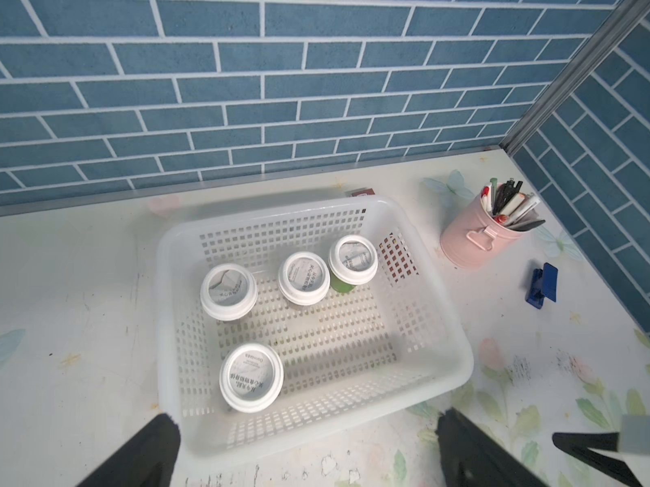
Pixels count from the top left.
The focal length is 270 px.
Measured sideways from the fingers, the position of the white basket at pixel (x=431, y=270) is 17.0 cm to the right.
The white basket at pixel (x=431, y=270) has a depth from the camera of 37.0 cm.
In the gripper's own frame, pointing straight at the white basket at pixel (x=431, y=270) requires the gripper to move down.
